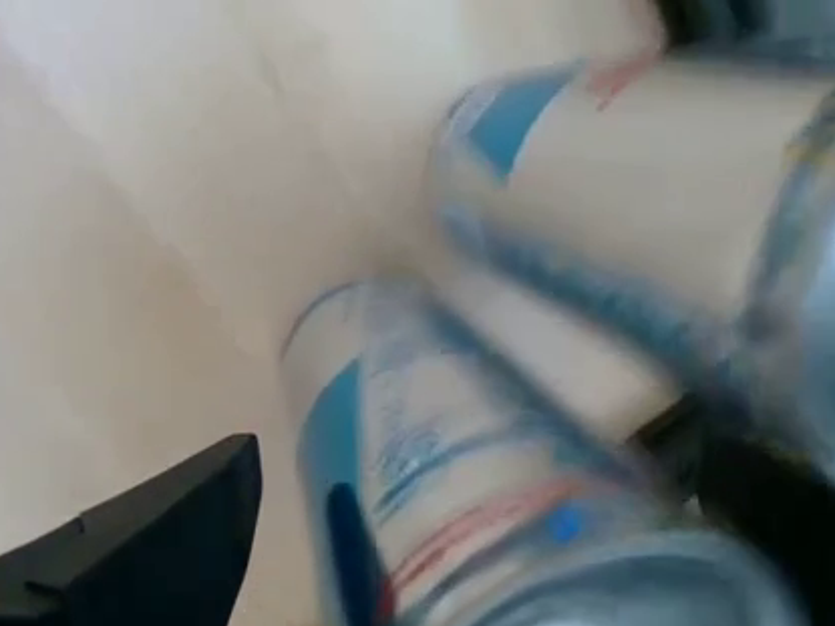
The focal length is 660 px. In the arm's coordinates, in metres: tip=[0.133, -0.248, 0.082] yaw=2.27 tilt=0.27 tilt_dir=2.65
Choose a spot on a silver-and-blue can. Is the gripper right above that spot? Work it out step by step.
Silver-and-blue can: at (538, 600)
Where the gripper would land: (481, 477)
Gap right in the picture: about -0.010 m, after correcting for the viewing angle (in raw pixels, the point is right of the landing spot)
Gap up in the picture: about 0.008 m, after correcting for the viewing angle (in raw pixels, the point is below the landing spot)
Picture right, in the arm's axes = (cos(yaw), sin(yaw)) = (cos(2.27), sin(2.27)) = (-0.644, 0.765)
Picture up, in the arm's axes = (-sin(yaw), cos(yaw)) = (-0.765, -0.644)
Move = gap right * picture right + gap up * picture up = -0.010 * (-0.644, 0.765) + 0.008 * (-0.765, -0.644) = (0.000, -0.013) m
New position = tip + move = (0.133, -0.248) + (0.000, -0.013) = (0.133, -0.261) m
Distance to move = sqrt(0.000^2 + (-0.013)^2) = 0.013 m
Lined up (within 0.02 m)? 0.013 < 0.02, so yes
